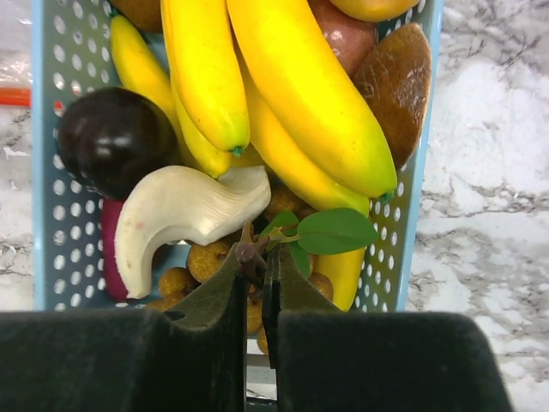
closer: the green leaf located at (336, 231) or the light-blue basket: green leaf
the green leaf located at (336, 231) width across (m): 0.021
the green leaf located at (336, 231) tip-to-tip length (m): 0.036
